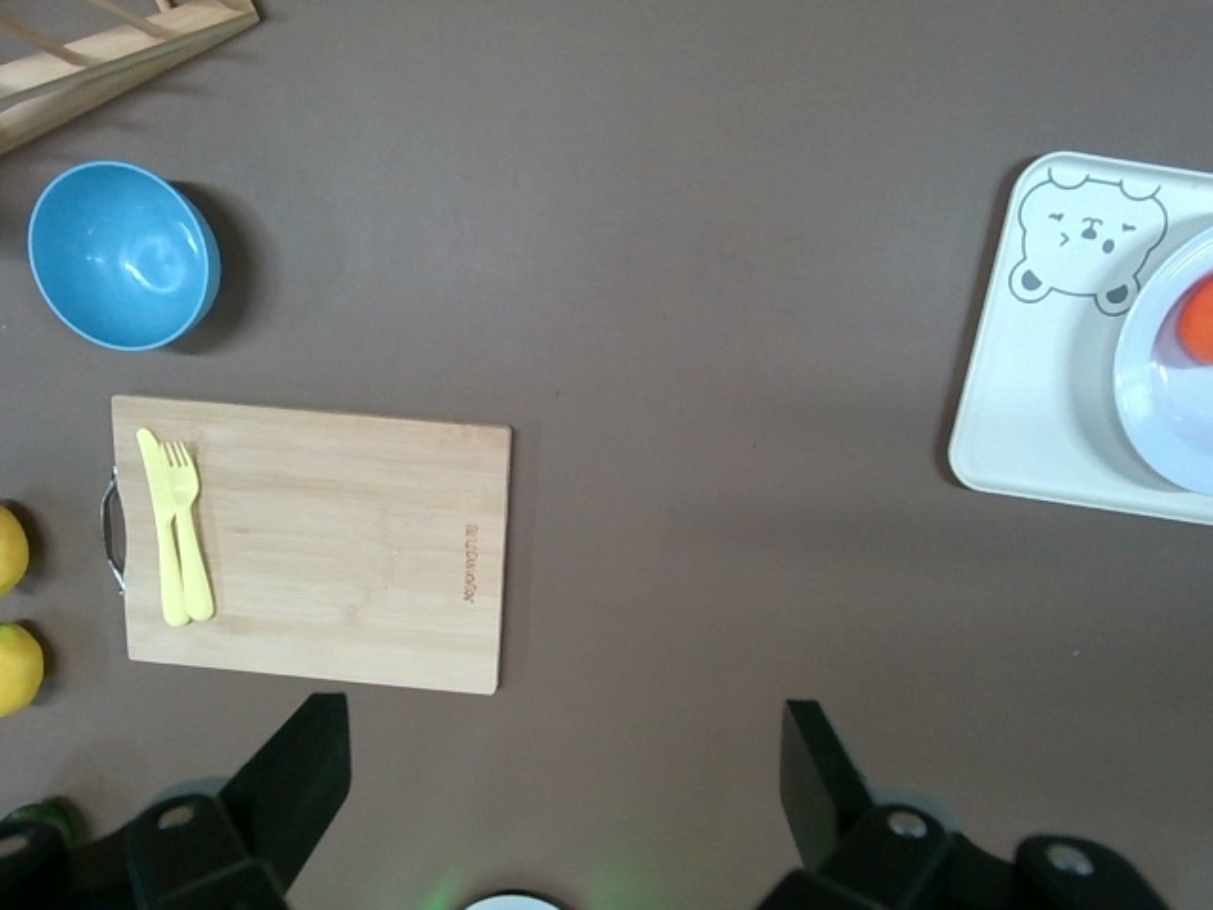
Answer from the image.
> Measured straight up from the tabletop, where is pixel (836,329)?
0 mm
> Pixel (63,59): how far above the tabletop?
53 mm
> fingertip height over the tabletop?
453 mm
